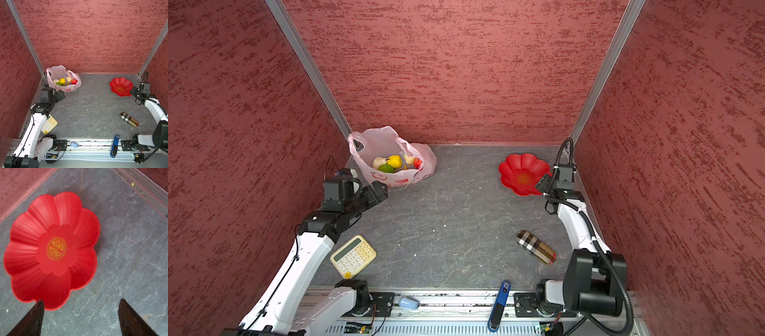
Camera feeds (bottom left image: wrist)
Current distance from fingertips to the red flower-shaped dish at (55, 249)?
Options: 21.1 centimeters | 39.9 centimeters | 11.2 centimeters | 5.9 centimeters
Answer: 21.1 centimeters
